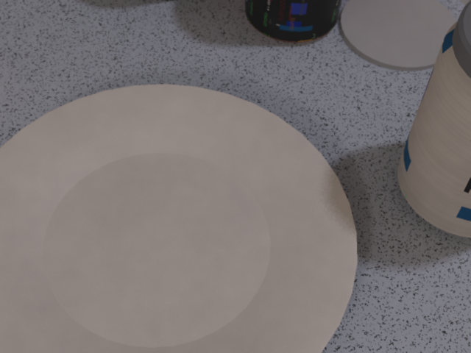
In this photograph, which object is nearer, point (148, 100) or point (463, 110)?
point (463, 110)

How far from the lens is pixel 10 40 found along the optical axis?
1.778ft

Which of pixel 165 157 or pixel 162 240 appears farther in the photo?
pixel 165 157

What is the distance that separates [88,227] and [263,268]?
4.31 inches

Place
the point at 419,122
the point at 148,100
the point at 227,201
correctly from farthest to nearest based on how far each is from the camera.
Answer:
1. the point at 148,100
2. the point at 227,201
3. the point at 419,122

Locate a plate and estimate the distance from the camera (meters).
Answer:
[170, 229], 0.444 meters

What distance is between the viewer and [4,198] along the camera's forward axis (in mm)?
442

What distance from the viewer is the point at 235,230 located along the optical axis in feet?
1.461

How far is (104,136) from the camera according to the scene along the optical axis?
1.567 ft

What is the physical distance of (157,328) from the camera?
0.404 metres

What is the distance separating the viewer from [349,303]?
423 mm

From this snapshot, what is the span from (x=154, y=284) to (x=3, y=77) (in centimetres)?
20.5

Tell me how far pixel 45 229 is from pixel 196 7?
22.9 centimetres

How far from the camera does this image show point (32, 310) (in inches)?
15.83

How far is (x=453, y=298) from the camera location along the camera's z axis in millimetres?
428

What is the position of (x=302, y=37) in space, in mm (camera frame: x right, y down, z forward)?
(51, -105, 544)

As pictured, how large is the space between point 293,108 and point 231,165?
0.072 metres

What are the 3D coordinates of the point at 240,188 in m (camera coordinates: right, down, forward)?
(0.003, 0.008, 0.464)
